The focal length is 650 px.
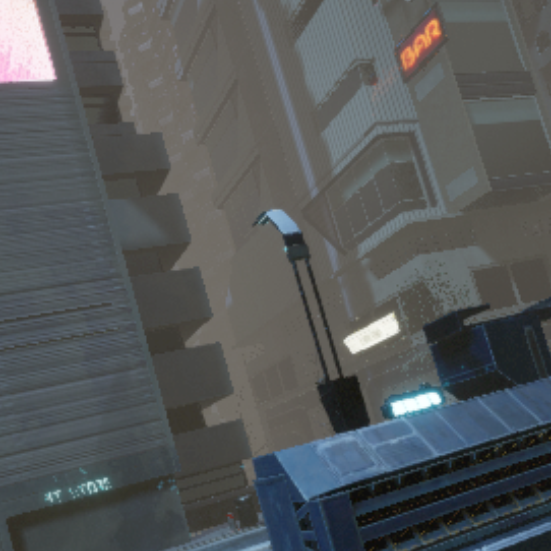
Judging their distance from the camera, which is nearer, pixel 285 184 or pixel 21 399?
pixel 21 399

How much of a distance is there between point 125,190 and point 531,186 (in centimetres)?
2332

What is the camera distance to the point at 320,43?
43156 mm

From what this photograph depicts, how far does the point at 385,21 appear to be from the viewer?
4256 centimetres

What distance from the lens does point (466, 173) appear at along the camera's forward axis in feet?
125

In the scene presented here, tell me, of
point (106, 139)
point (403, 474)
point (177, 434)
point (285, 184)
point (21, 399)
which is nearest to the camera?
point (403, 474)

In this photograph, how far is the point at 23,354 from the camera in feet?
59.6

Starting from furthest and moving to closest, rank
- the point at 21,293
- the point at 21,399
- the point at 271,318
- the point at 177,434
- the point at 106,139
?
the point at 271,318
the point at 106,139
the point at 177,434
the point at 21,293
the point at 21,399

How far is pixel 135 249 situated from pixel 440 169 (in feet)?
70.3

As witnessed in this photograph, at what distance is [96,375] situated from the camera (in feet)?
62.0

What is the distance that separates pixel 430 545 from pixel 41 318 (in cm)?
1339

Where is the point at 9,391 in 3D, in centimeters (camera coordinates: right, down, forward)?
(-765, 330, 1758)

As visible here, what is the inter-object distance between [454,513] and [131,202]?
713 inches

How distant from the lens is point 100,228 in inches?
816

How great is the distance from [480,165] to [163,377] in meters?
22.2

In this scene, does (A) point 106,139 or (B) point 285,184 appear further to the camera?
(B) point 285,184

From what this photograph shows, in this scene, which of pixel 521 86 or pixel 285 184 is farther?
pixel 285 184

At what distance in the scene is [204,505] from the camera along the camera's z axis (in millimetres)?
21772

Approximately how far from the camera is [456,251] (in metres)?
38.7

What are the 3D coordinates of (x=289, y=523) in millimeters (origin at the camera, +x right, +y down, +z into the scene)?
(225, 3911, 9765)

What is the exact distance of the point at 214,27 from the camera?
5549cm

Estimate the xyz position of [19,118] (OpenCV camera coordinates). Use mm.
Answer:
(-8074, -4686, 20905)

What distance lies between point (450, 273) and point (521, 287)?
5.11m
